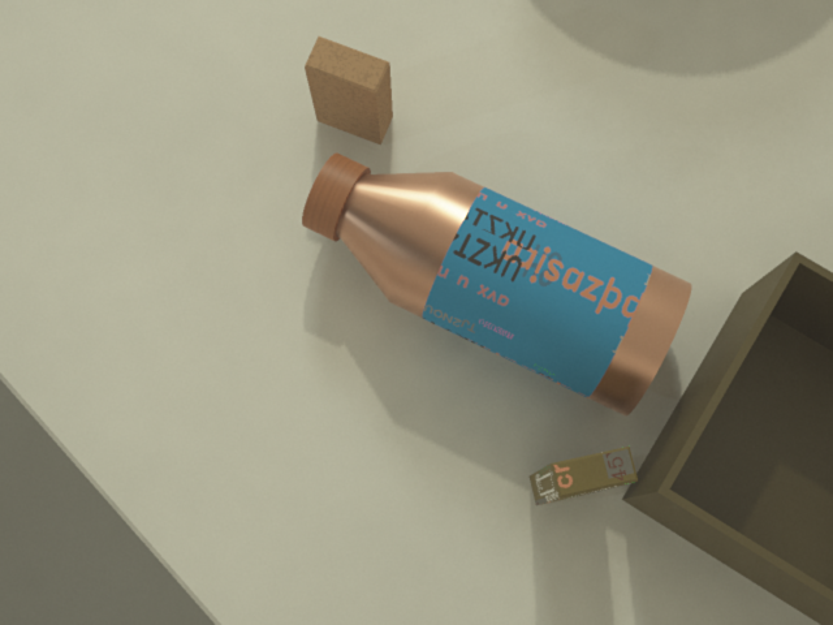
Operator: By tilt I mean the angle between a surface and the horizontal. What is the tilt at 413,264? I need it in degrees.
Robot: 37°
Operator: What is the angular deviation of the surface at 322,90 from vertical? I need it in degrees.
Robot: 0°
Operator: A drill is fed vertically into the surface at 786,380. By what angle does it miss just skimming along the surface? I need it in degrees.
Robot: 90°
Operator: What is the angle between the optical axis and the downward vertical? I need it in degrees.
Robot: 13°
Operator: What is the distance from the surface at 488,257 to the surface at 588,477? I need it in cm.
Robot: 8.1 centimeters
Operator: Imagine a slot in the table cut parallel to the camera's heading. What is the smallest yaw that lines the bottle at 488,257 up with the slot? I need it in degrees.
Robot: 64°
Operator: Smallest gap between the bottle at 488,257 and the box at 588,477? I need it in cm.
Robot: 1.6 centimeters
